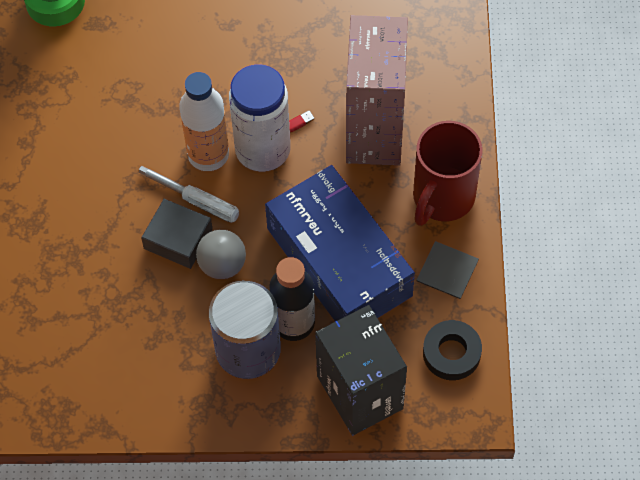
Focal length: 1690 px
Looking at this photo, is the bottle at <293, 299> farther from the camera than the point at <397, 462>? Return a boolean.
False
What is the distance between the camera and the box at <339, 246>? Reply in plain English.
Depth: 190 cm.
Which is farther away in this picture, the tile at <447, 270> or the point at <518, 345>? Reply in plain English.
The point at <518, 345>.
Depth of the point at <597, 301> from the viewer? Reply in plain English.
Close to 263 cm.
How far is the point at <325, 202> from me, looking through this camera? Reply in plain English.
192 cm, roughly.
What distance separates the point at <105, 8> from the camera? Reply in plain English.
Approximately 212 cm.
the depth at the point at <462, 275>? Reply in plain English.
Its depth is about 195 cm.
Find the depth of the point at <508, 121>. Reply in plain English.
277 cm.
